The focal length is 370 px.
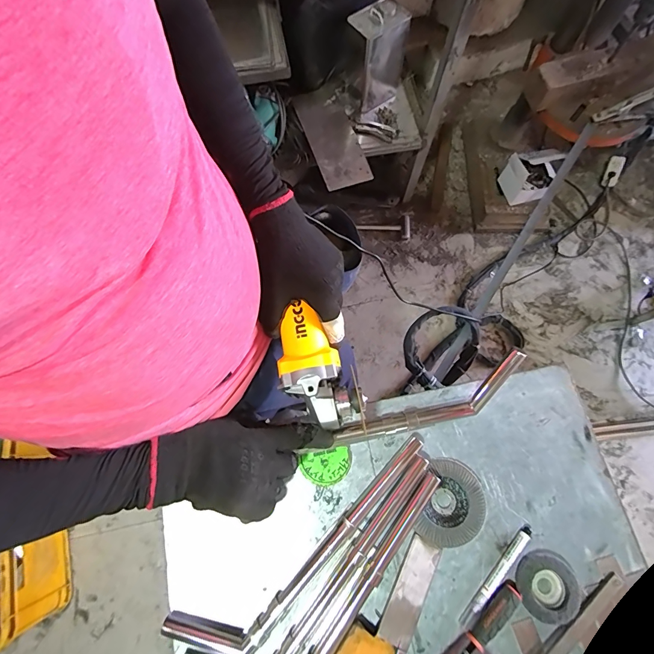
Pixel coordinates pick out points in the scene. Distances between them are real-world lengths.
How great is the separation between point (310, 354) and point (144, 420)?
0.181m

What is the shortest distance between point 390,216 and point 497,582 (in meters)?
1.374

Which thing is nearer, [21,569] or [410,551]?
[410,551]

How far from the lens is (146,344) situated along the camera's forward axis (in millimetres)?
273

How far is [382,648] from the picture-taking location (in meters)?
0.400

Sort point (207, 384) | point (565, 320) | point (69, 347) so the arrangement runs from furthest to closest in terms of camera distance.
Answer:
point (565, 320) → point (207, 384) → point (69, 347)

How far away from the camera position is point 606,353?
1.398m

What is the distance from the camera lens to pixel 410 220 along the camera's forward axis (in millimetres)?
1562

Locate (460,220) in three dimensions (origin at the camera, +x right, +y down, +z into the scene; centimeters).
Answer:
(57.8, -46.1, 158.5)

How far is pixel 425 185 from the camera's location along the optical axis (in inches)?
64.09

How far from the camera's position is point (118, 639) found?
1.183 m

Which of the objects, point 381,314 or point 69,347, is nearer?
point 69,347

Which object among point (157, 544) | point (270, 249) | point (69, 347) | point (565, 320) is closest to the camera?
point (69, 347)

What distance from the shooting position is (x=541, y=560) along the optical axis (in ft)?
1.397

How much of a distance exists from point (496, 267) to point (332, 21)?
3.325 feet

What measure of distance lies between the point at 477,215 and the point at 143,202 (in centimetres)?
153.5

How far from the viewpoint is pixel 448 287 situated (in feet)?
4.884

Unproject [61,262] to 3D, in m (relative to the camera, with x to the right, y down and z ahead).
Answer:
(-0.143, -0.035, 0.198)

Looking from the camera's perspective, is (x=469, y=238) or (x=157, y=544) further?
(x=469, y=238)

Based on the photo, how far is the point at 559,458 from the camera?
466mm

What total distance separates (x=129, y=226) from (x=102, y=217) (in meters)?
0.020

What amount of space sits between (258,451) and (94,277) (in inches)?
9.62

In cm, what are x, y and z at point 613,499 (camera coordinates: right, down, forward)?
(35.1, 21.2, 45.1)
